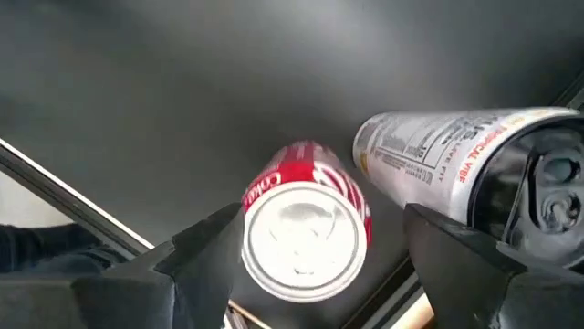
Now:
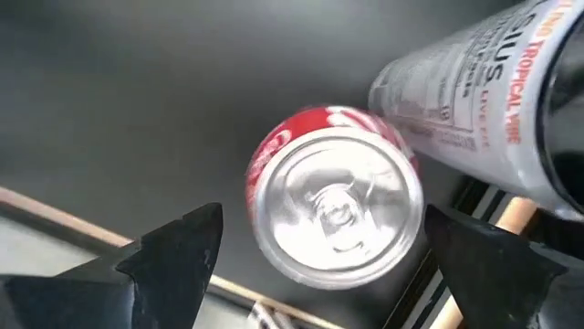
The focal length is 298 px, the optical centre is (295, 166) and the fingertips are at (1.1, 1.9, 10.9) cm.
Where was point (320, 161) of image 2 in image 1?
[299, 204]
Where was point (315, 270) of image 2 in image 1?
[278, 283]
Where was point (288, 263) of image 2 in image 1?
[260, 273]
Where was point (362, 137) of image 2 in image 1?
[333, 194]
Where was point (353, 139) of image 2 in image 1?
[326, 194]
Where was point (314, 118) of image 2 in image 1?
[301, 169]
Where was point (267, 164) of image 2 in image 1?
[258, 198]
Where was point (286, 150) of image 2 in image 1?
[274, 191]
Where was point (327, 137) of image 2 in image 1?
[307, 188]
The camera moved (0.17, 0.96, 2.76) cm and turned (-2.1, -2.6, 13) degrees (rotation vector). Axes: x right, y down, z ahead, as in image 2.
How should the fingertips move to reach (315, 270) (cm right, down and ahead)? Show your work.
Match in image 1: (278, 283)
Lens distortion: small
With the camera's turn undone = (278, 283) rotated by (2.1, 2.6, -13) degrees = (317, 270)
Parallax in x = 317 − 315 = 2 px, too small to triangulate
Depth ≈ 10.2 cm
Right of the camera = (x − centre x) × depth ÷ focal length = (315 − 295) × 10.2 ÷ 298 = 0.7 cm
Down from the camera = (y − centre y) × depth ÷ focal length = (270 − 166) × 10.2 ÷ 298 = 3.6 cm
Offset = (right, down, depth) − fingertips = (0.7, 3.6, 10.2) − (1.1, 1.9, 10.9) = (-0.4, 1.7, -0.7) cm
If I closed now, would that point be between the fingertips? maybe
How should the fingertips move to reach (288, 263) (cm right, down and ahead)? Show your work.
Match in image 1: (260, 273)
Lens distortion: small
With the camera's turn undone = (260, 273) rotated by (2.1, 2.6, -13) degrees = (297, 264)
Parallax in x = 297 − 288 = 9 px, too small to triangulate
Depth ≈ 10.1 cm
Right of the camera = (x − centre x) × depth ÷ focal length = (288 − 295) × 10.1 ÷ 298 = -0.2 cm
Down from the camera = (y − centre y) × depth ÷ focal length = (263 − 166) × 10.1 ÷ 298 = 3.3 cm
Offset = (right, down, depth) − fingertips = (-0.2, 3.3, 10.1) − (1.1, 1.9, 10.9) = (-1.3, 1.4, -0.8) cm
If I closed now, would that point be between the fingertips? maybe
